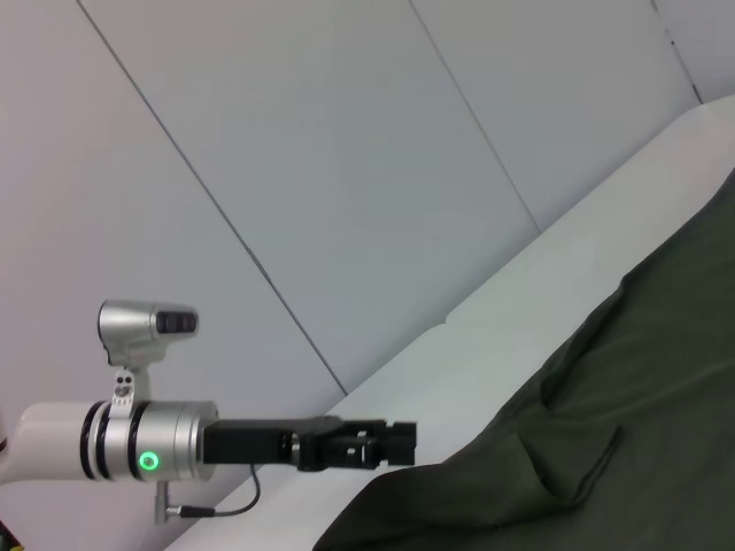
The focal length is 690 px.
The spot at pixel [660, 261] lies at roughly 70.2 centimetres from the camera.
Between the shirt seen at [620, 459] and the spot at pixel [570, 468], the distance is 3.5 centimetres.
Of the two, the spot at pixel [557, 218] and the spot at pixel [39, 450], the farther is the spot at pixel [557, 218].
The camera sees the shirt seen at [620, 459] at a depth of 46.6 centimetres.
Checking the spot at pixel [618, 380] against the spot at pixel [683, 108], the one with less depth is the spot at pixel [618, 380].
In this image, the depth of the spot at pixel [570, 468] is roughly 48.2 centimetres.
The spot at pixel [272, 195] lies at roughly 88.1 centimetres from the camera.
